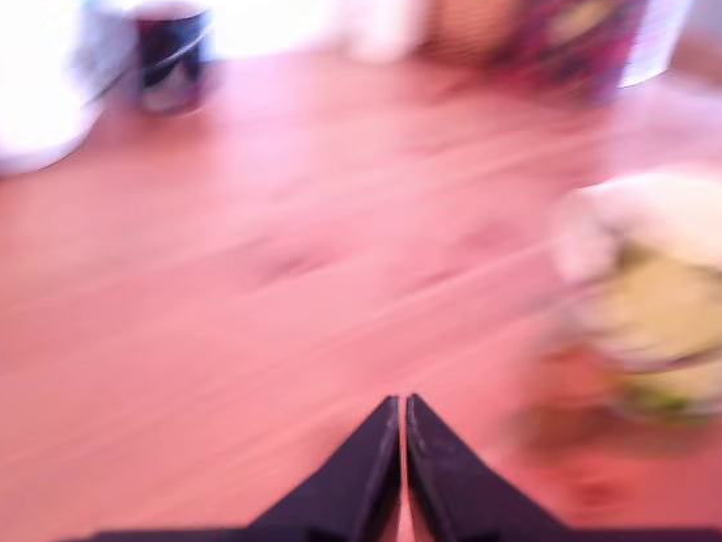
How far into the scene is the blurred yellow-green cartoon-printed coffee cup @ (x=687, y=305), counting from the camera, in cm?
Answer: 21.0
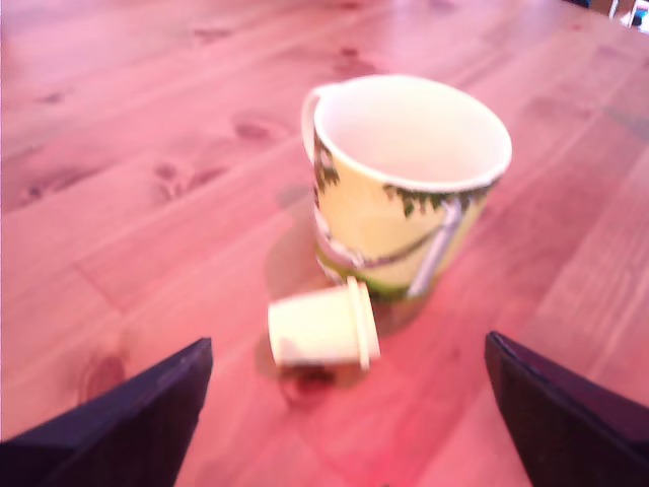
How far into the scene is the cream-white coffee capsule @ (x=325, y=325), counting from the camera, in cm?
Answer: 18.5
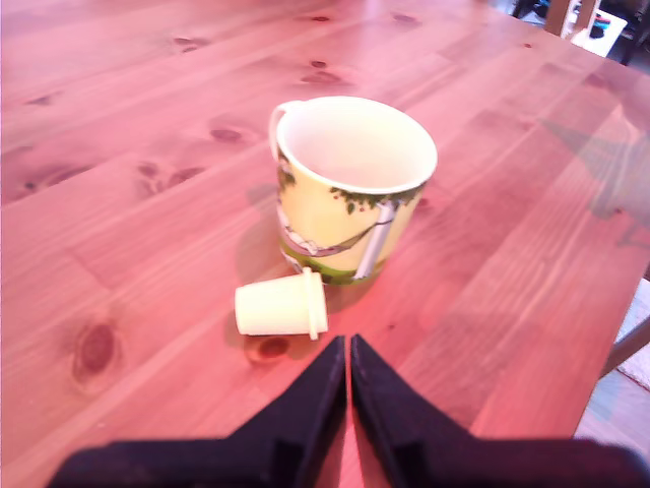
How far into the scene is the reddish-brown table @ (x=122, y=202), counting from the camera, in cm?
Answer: 28.9
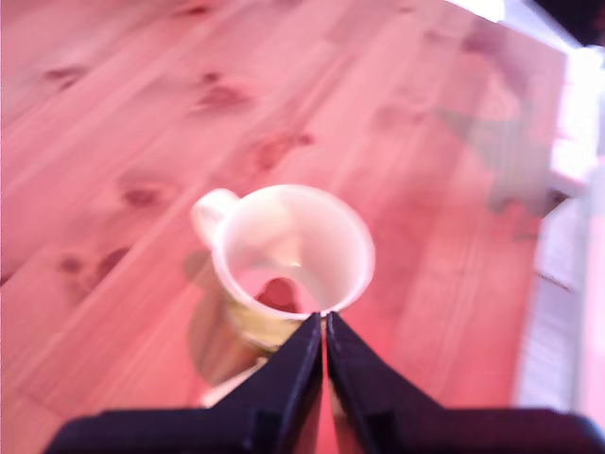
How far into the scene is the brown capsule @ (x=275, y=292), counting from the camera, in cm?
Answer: 25.0
